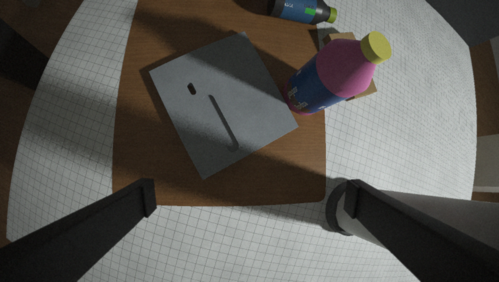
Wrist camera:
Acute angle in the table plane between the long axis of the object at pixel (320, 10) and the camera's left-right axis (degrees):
2 degrees
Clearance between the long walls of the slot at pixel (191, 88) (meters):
0.008 metres
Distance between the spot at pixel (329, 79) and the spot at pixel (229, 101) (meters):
0.139 metres
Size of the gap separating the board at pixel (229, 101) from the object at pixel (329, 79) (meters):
0.006 metres
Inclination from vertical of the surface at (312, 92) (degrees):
0 degrees
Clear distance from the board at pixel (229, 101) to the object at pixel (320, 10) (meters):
0.053 metres
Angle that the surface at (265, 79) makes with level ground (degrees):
0 degrees
